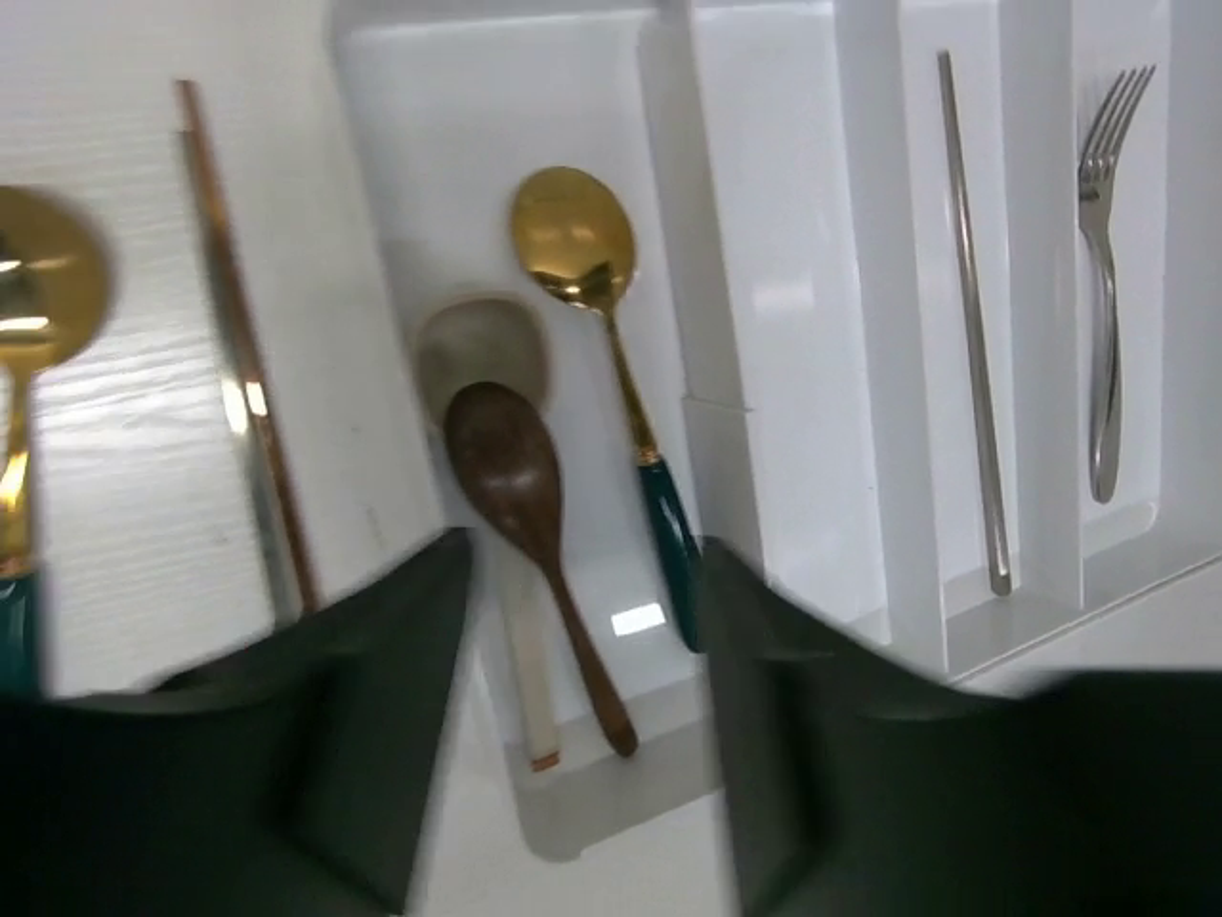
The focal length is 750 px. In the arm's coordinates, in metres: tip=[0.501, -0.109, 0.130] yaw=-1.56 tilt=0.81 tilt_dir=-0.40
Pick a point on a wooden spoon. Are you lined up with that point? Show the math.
Wooden spoon: pixel (499, 440)
Where the gripper would land if it went straight down: (488, 483)
Error right in the picture ≈ 0.003 m
Error up in the picture ≈ 0.013 m
Picture right, in the arm's axes = (cos(yaw), sin(yaw)) = (cos(-1.56), sin(-1.56)) = (0.011, -1.000)
Picture up, in the arm's axes = (-sin(yaw), cos(yaw)) = (1.000, 0.011)
Move = error right × picture right + error up × picture up = 0.003 × (0.011, -1.000) + 0.013 × (1.000, 0.011) = (0.013, -0.003) m
Goal = tip + move = (0.501, -0.109) + (0.013, -0.003) = (0.514, -0.112) m
Distance to move = √(0.013² + (-0.003)²) = 0.013 m
Lined up (within 0.02 m)? 0.013 < 0.02, so yes
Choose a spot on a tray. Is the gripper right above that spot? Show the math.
Tray: pixel (766, 134)
Where the gripper would land if it went straight down: (488, 483)
Error right in the picture ≈ 0.108 m
Error up in the picture ≈ 0.115 m
Picture right, in the arm's axes = (cos(yaw), sin(yaw)) = (cos(-1.56), sin(-1.56)) = (0.011, -1.000)
Picture up, in the arm's axes = (-sin(yaw), cos(yaw)) = (1.000, 0.011)
Move = error right × picture right + error up × picture up = 0.108 × (0.011, -1.000) + 0.115 × (1.000, 0.011) = (0.116, -0.107) m
Goal = tip + move = (0.501, -0.109) + (0.116, -0.107) = (0.617, -0.216) m
Distance to move = √(0.116² + (-0.107)²) = 0.158 m
Lined up (within 0.02 m)? 0.158 ≥ 0.02, so no
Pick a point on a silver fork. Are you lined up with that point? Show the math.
Silver fork: pixel (1100, 151)
Where the gripper would land if it went straight down: (488, 483)
Error right in the picture ≈ 0.275 m
Error up in the picture ≈ 0.125 m
Picture right, in the arm's axes = (cos(yaw), sin(yaw)) = (cos(-1.56), sin(-1.56)) = (0.011, -1.000)
Picture up, in the arm's axes = (-sin(yaw), cos(yaw)) = (1.000, 0.011)
Move = error right × picture right + error up × picture up = 0.275 × (0.011, -1.000) + 0.125 × (1.000, 0.011) = (0.128, -0.274) m
Goal = tip + move = (0.501, -0.109) + (0.128, -0.274) = (0.629, -0.383) m
Distance to move = √(0.128² + (-0.274)²) = 0.302 m
Lined up (within 0.02 m)? 0.302 ≥ 0.02, so no
